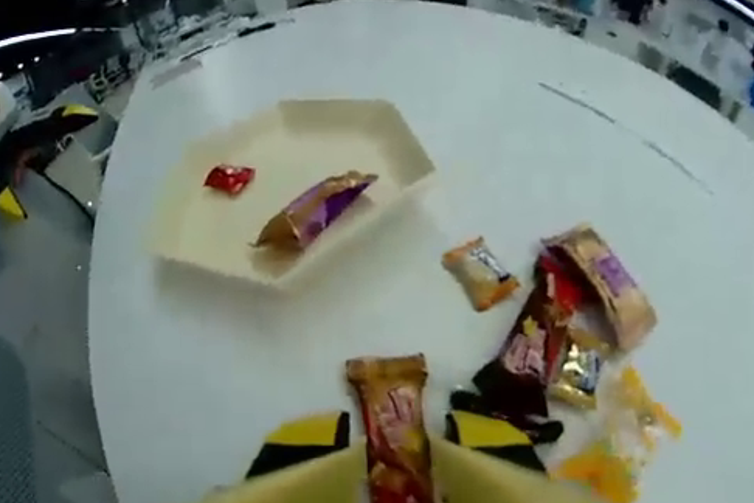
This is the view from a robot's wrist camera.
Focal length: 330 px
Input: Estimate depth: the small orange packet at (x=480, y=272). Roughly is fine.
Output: 172 millimetres or so.
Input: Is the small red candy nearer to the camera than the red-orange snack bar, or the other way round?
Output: That would be the red-orange snack bar.
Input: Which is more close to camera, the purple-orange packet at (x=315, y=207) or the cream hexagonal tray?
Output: The closer one is the purple-orange packet.
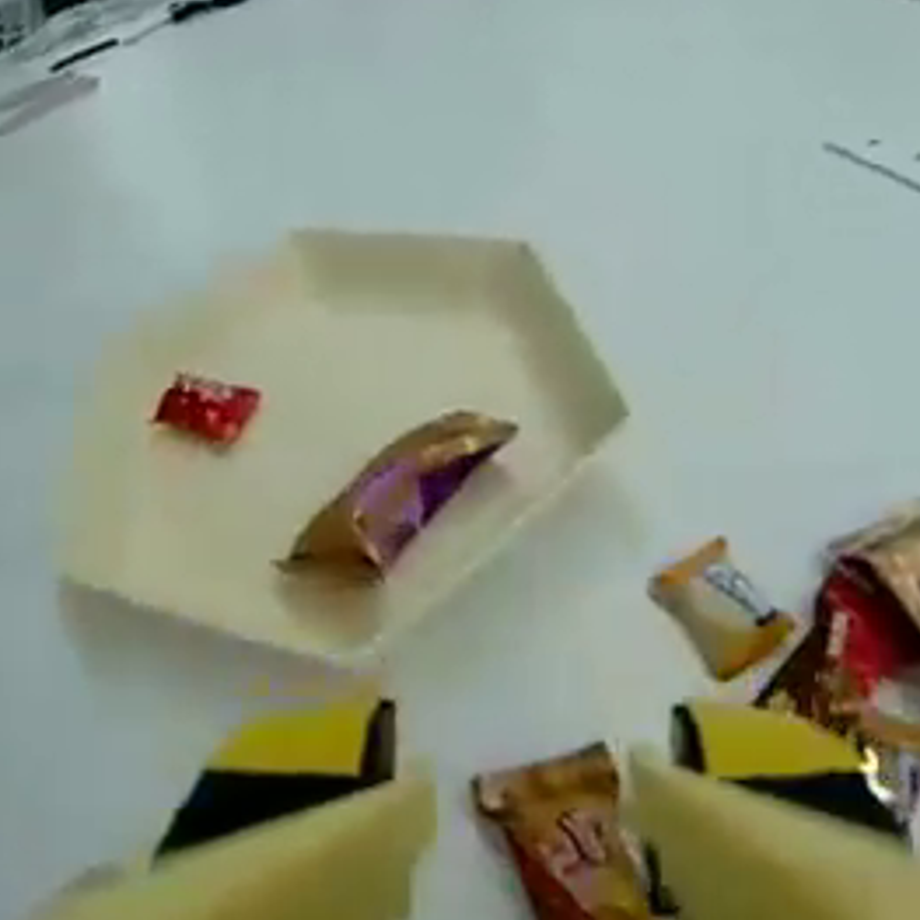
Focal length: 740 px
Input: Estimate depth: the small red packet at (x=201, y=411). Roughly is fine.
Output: 268 millimetres or so.
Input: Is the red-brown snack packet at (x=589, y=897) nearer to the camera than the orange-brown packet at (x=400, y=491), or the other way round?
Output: That would be the red-brown snack packet.
